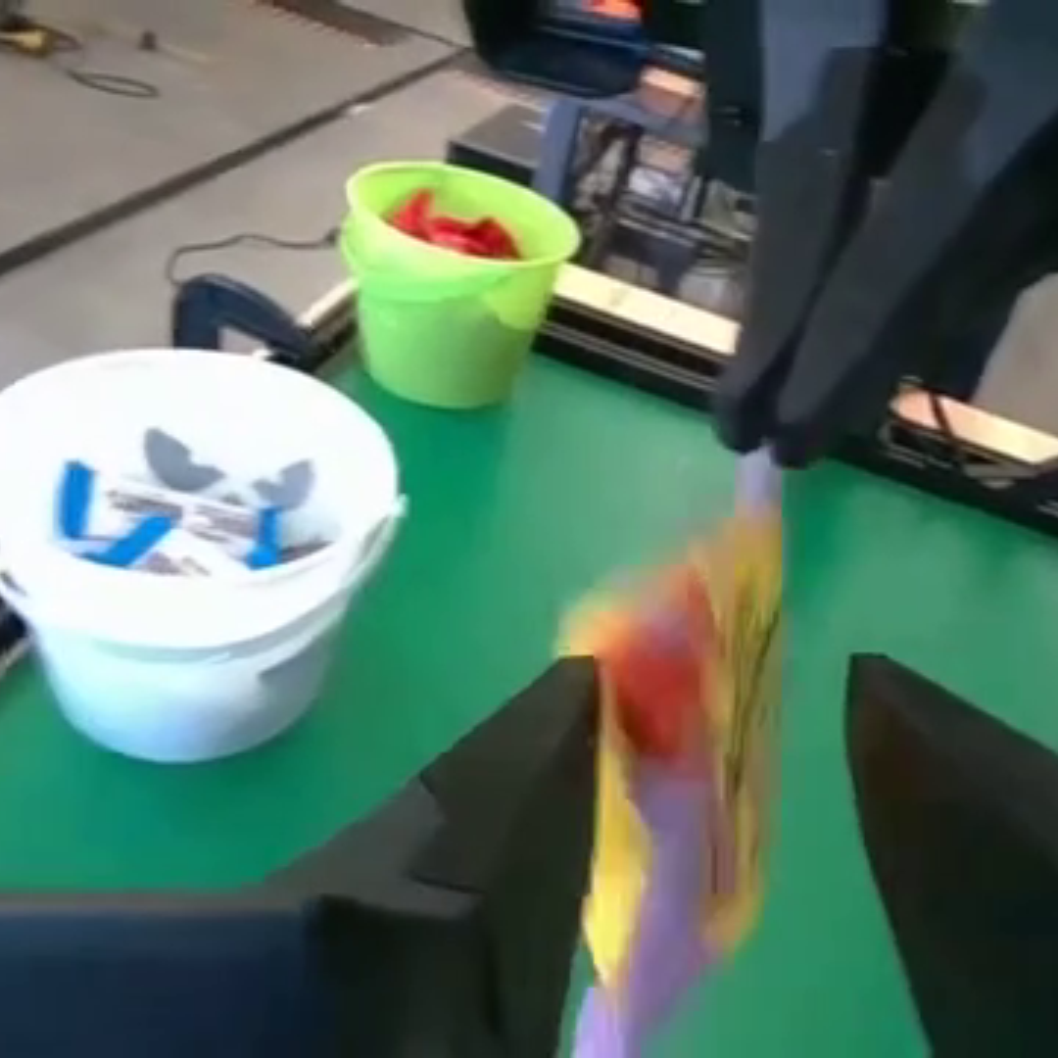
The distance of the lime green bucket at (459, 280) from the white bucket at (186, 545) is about 0.25 m.
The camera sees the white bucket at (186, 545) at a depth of 0.39 m.
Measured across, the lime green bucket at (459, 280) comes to 0.13 m.
